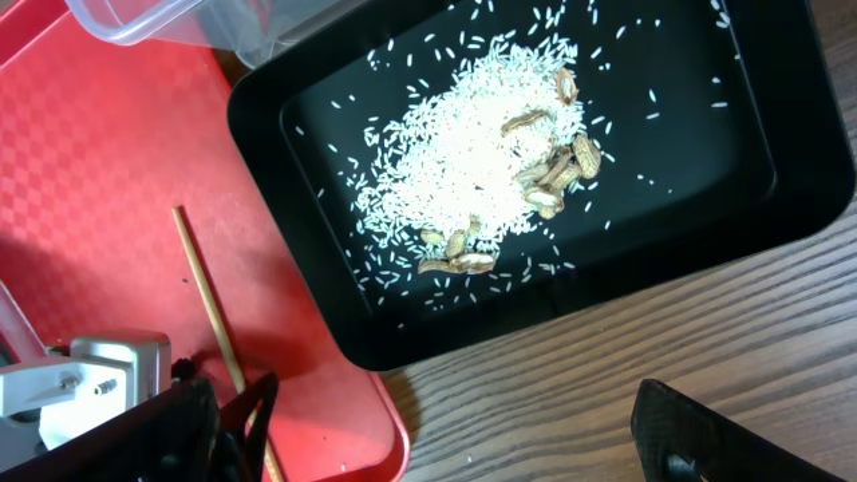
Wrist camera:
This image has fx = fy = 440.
If I wanted my jaws lined up with the black tray seen at (745, 162), how far would I slide sideways?
right: 17.0 cm
From the jaws, how far left or right is the red serving tray seen at (117, 149)?
left: 22.1 cm
Is the gripper going to be short of the black tray seen at (745, 162) even after moving 11 cm in the direction it points? (Y/N)
Y
